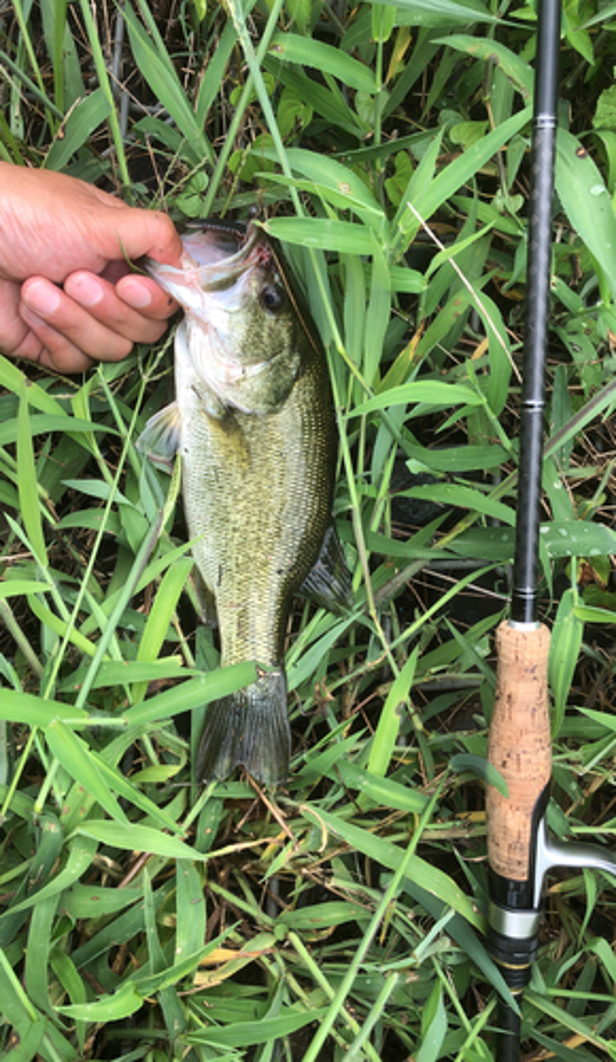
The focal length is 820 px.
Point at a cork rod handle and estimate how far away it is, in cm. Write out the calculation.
Location: (519, 746)
Edges: (510, 878), (525, 631)
Size in the image = √((525 - 510)² + (878 - 631)²) = 247 px
True size ≈ 11.0 cm
Distance from the camera = focal length × true size / size in the image = 820 × 11.0 / 247 = 36.5 cm
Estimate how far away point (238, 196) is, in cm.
41.7
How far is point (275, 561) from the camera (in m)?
0.42
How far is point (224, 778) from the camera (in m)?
0.41
